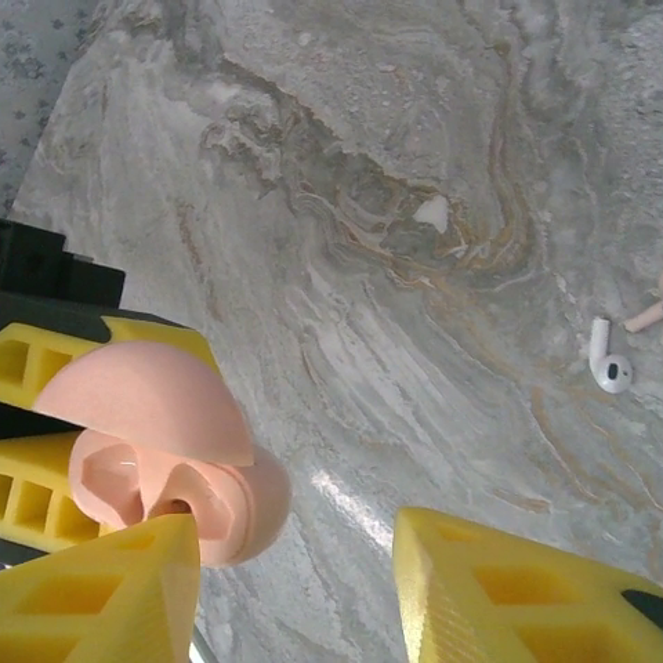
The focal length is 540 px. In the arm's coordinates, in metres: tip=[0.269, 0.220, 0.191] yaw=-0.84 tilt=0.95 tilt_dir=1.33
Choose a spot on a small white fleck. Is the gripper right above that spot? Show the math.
Small white fleck: at (433, 210)
Spot straight below the gripper: (553, 506)
Error right in the picture ≈ -0.037 m
Error up in the picture ≈ 0.152 m
Picture right, in the arm's axes = (cos(yaw), sin(yaw)) = (cos(-0.84), sin(-0.84)) = (0.667, -0.745)
Picture up, in the arm's axes = (-sin(yaw), cos(yaw)) = (0.745, 0.667)
Move = error right × picture right + error up × picture up = -0.037 × (0.667, -0.745) + 0.152 × (0.745, 0.667) = (0.089, 0.129) m
Goal = tip + move = (0.269, 0.220) + (0.089, 0.129) = (0.358, 0.349) m
Distance to move = √(0.089² + 0.129²) = 0.157 m
Lined up (within 0.02 m)? 0.157 ≥ 0.02, so no
